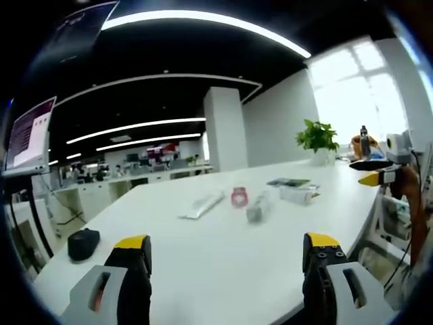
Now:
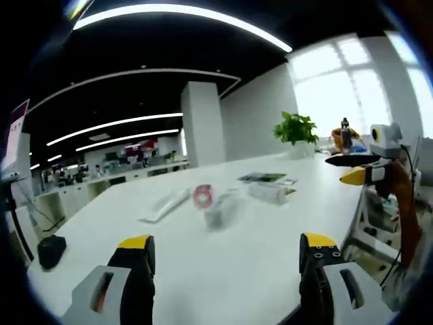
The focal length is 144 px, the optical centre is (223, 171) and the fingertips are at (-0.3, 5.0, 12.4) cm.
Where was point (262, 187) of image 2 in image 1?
[291, 190]
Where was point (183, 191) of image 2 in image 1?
[219, 192]
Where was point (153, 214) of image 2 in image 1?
[193, 211]
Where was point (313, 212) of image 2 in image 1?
[335, 214]
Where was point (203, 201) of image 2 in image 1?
[239, 201]
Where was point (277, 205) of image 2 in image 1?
[304, 207]
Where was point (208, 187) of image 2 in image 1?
[243, 189]
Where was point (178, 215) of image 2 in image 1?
[216, 213]
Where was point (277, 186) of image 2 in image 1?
[304, 190]
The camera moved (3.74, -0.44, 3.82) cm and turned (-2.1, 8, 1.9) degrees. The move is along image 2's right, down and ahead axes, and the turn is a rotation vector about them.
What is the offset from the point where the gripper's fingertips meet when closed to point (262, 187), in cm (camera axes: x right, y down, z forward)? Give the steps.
Same point in image 1: (291, 190)
Lens distortion: small
Without the rotation = (291, 190) rotated by (2.1, -8, -1.9) degrees = (268, 182)
Shift in x = 268 - 262 = 6 px, too small to triangulate
Estimated depth ~ 29.7 cm
Right of the camera ~ 8.4 cm
Down from the camera ~ 3.4 cm
Offset = (right, down, depth) - fingertips = (8.4, 3.4, 29.7) - (-0.3, 5.0, 12.4) = (8.7, -1.6, 17.3) cm
Between the fingers? no
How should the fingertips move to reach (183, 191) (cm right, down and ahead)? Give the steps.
Same point in image 1: (219, 192)
Lens distortion: too large to triangulate
Estimated depth ~ 37.0 cm
Right of the camera ~ -10.6 cm
Down from the camera ~ 5.3 cm
Offset = (right, down, depth) - fingertips = (-10.6, 5.3, 37.0) - (-0.3, 5.0, 12.4) = (-10.3, 0.3, 24.6) cm
Between the fingers? no
